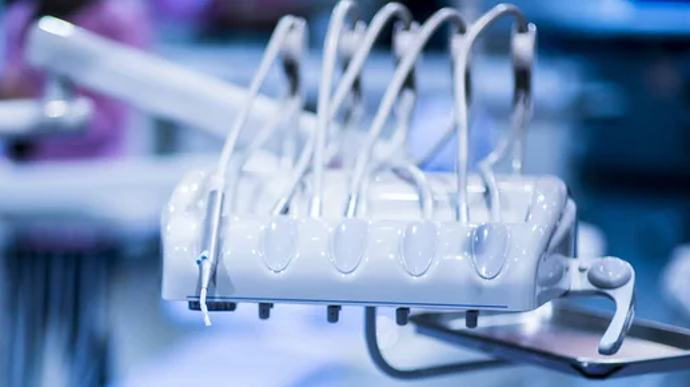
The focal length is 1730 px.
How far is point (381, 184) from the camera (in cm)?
221.9
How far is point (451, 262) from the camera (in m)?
2.052
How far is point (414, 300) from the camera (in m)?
2.053
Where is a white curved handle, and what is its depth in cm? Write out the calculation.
Location: (611, 288)
Edge pixels: (595, 259), (622, 344)
Apparent size = √((622 − 595)² + (344 − 259)²) = 89 px
Actual size ≈ 11.0 cm
Depth = focal length × actual size ÷ apparent size = 1730 × 11.0 ÷ 89 = 213.8 cm
